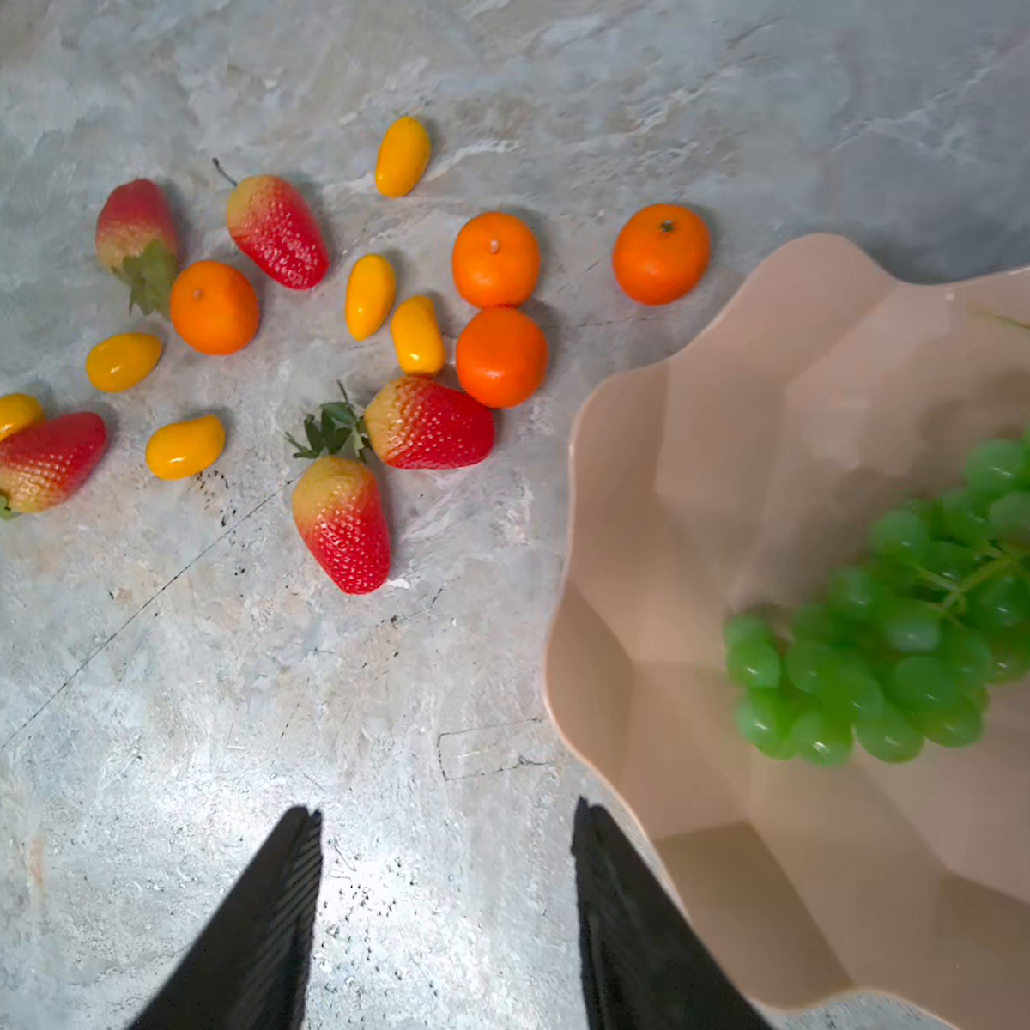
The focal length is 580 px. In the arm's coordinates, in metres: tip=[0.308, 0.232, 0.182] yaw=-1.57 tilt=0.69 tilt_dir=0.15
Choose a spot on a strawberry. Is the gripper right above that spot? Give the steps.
Strawberry: at (342, 526)
Where the gripper would land: (479, 716)
Gap right in the picture ≈ -0.058 m
Gap up in the picture ≈ 0.077 m
Picture right, in the arm's axes = (cos(yaw), sin(yaw)) = (cos(-1.57), sin(-1.57)) = (0.001, -1.000)
Picture up, in the arm's axes = (-sin(yaw), cos(yaw)) = (1.000, 0.001)
Move = gap right × picture right + gap up × picture up = -0.058 × (0.001, -1.000) + 0.077 × (1.000, 0.001) = (0.077, 0.058) m
Goal = tip + move = (0.308, 0.232) + (0.077, 0.058) = (0.385, 0.290) m
Length of the move = √(0.077² + 0.058²) = 0.096 m
Lined up (within 0.02 m)? 0.096 ≥ 0.02, so no
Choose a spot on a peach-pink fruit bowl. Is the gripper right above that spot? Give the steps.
Peach-pink fruit bowl: at (752, 402)
Where the gripper would land: (479, 716)
Gap right in the picture ≈ 0.117 m
Gap up in the picture ≈ 0.124 m
Picture right, in the arm's axes = (cos(yaw), sin(yaw)) = (cos(-1.57), sin(-1.57)) = (0.001, -1.000)
Picture up, in the arm's axes = (-sin(yaw), cos(yaw)) = (1.000, 0.001)
Move = gap right × picture right + gap up × picture up = 0.117 × (0.001, -1.000) + 0.124 × (1.000, 0.001) = (0.124, -0.117) m
Goal = tip + move = (0.308, 0.232) + (0.124, -0.117) = (0.432, 0.115) m
Length of the move = √(0.124² + (-0.117)²) = 0.170 m
Lined up (within 0.02 m)? 0.170 ≥ 0.02, so no
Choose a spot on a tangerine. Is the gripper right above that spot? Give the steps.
Tangerine: at (501, 355)
Where the gripper would land: (479, 716)
Gap right in the picture ≈ 0.013 m
Gap up in the picture ≈ 0.147 m
Picture right, in the arm's axes = (cos(yaw), sin(yaw)) = (cos(-1.57), sin(-1.57)) = (0.001, -1.000)
Picture up, in the arm's axes = (-sin(yaw), cos(yaw)) = (1.000, 0.001)
Move = gap right × picture right + gap up × picture up = 0.013 × (0.001, -1.000) + 0.147 × (1.000, 0.001) = (0.147, -0.013) m
Goal = tip + move = (0.308, 0.232) + (0.147, -0.013) = (0.455, 0.219) m
Length of the move = √(0.147² + (-0.013)²) = 0.148 m
Lined up (within 0.02 m)? 0.148 ≥ 0.02, so no
